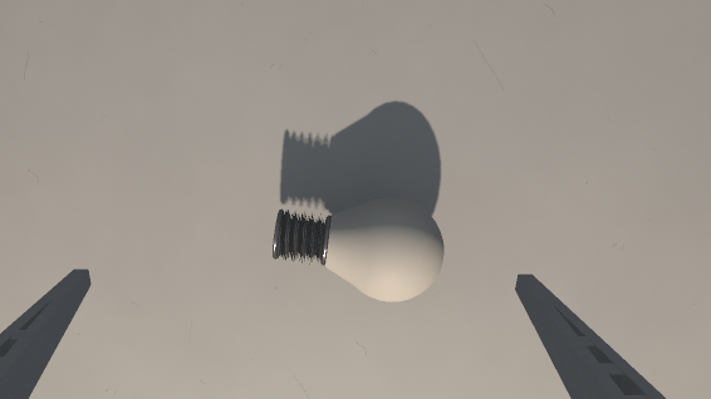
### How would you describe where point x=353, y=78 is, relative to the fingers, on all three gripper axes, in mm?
right by 25 millimetres, up by 10 millimetres, forward by 168 millimetres

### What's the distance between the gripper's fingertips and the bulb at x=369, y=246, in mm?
113 millimetres

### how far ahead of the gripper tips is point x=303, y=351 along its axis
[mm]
120 millimetres

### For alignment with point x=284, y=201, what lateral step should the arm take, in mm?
left by 12 millimetres

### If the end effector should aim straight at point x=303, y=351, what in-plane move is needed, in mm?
left by 2 millimetres, down by 132 millimetres

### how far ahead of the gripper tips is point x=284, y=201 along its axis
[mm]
148 millimetres

